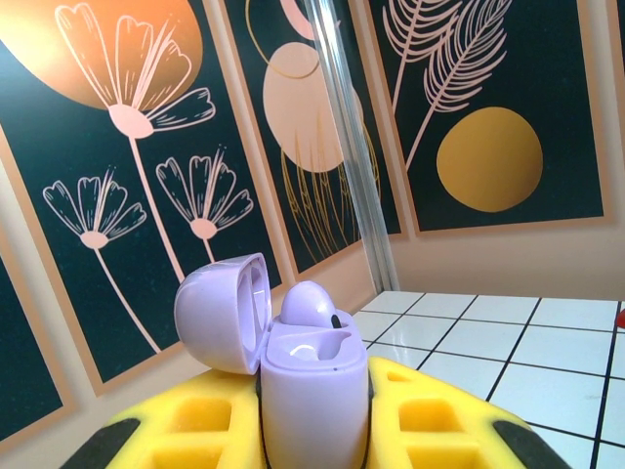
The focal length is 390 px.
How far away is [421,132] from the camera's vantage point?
0.73m

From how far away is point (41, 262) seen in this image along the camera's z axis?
0.42m

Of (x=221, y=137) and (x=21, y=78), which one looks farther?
(x=221, y=137)

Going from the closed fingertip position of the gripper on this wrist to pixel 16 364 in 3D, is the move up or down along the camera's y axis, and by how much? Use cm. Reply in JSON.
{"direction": "down", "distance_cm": 9.9}

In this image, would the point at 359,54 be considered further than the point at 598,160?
Yes

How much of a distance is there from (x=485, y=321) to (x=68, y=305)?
0.57 metres

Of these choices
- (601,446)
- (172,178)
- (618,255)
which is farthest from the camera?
(618,255)

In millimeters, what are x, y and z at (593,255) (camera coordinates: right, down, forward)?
(446, 30, 603)

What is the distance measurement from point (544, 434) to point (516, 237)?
0.39 metres

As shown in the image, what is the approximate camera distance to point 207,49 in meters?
0.59

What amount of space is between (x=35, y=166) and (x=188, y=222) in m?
0.19

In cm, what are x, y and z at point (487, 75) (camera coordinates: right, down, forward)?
(29.1, -26.4, 62.9)

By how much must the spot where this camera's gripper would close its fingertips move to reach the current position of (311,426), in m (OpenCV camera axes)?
(-0.001, -0.004, -0.032)

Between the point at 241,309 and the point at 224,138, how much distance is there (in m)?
0.57

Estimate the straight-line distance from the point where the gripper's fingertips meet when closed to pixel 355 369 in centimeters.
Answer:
3.1

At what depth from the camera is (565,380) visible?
0.42 metres

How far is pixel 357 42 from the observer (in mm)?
755

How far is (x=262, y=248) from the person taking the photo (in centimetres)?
64.5

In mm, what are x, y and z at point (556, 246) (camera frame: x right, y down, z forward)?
(408, 17, 636)

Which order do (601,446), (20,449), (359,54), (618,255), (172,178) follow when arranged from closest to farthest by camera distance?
1. (601,446)
2. (20,449)
3. (172,178)
4. (618,255)
5. (359,54)

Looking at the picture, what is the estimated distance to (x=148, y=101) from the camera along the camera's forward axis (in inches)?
20.40

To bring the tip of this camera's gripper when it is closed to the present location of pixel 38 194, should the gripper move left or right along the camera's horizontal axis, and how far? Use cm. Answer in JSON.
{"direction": "left", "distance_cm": 30.1}

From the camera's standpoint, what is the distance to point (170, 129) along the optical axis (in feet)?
1.77

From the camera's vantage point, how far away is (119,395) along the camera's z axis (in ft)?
1.53

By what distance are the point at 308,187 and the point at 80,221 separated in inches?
15.64

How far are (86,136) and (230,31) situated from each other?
0.30 meters

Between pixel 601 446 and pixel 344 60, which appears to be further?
pixel 344 60
